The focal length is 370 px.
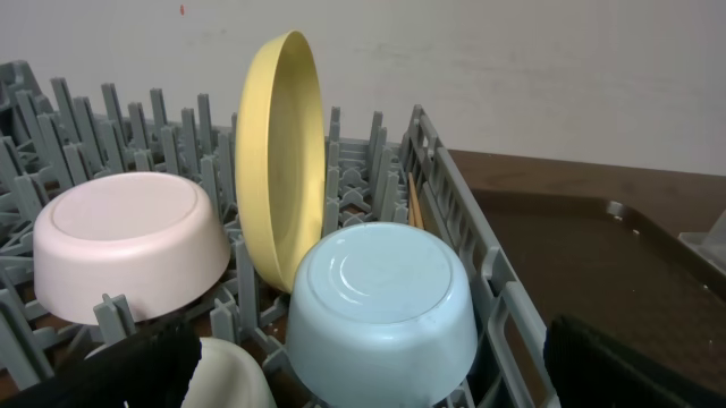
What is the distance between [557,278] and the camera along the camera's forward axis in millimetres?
371

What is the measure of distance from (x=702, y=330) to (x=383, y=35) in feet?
1.636

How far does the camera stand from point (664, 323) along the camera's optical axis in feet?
1.105

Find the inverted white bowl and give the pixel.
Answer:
[129,255]

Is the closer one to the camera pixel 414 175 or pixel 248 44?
pixel 414 175

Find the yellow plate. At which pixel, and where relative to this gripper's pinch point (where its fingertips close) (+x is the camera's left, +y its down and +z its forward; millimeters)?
(278, 159), offset (69, -70, 198)

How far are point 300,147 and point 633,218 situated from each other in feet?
1.461

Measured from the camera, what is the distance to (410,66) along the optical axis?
1.823 feet

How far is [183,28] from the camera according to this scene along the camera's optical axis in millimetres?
512

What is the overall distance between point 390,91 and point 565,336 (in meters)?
0.529

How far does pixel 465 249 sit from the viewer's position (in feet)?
0.860

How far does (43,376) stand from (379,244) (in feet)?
0.678

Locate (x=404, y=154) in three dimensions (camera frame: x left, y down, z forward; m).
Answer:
(-0.050, -0.065, 0.479)

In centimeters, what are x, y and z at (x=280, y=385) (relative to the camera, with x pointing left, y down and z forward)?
(5.6, 11.9, 24.0)

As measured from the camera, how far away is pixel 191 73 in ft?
1.780

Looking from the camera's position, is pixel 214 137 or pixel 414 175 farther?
pixel 214 137

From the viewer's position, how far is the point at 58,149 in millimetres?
379

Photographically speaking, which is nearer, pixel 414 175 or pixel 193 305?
pixel 193 305

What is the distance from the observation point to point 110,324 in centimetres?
18.5
